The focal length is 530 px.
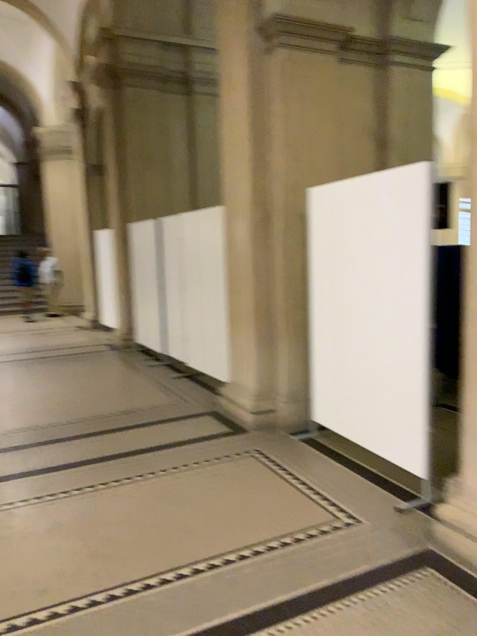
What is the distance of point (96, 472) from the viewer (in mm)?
3594

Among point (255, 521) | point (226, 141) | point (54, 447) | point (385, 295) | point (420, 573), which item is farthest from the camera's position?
point (226, 141)

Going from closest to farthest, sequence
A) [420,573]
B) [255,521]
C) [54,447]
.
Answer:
[420,573], [255,521], [54,447]

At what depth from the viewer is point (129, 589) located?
2.35 metres

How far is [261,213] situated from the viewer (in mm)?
4293

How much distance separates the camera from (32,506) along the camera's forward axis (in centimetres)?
313

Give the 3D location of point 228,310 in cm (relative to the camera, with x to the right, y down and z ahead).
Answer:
(-9, -5, 457)

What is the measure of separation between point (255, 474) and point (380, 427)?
2.84ft

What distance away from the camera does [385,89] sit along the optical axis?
4.61 metres

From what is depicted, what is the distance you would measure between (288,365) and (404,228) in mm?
1703

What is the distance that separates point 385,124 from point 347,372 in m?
2.38

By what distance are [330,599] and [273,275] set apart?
8.45 ft

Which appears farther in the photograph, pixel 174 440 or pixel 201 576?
pixel 174 440

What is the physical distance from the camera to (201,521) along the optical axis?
2900 millimetres

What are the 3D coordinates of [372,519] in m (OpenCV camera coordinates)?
(0.73, 1.11, 2.88)

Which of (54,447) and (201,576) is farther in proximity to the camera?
(54,447)

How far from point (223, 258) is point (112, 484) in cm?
209

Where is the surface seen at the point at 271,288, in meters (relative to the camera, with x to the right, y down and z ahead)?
(0.26, -0.23, 4.35)

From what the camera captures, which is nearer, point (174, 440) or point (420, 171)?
point (420, 171)

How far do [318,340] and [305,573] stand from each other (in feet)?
6.04

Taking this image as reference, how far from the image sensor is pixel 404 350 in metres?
3.10

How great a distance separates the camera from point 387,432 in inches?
130

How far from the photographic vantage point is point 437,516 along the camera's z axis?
8.55 ft
